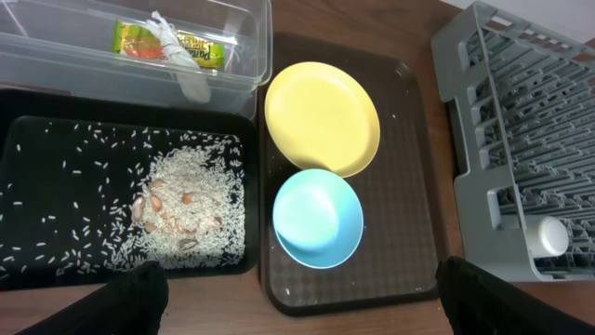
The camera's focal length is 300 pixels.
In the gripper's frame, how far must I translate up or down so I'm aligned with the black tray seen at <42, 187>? down: 0.081 meters
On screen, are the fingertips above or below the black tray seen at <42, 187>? below
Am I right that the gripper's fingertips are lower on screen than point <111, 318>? no
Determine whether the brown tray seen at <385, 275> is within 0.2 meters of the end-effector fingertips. no
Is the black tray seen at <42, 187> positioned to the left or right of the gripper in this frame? left
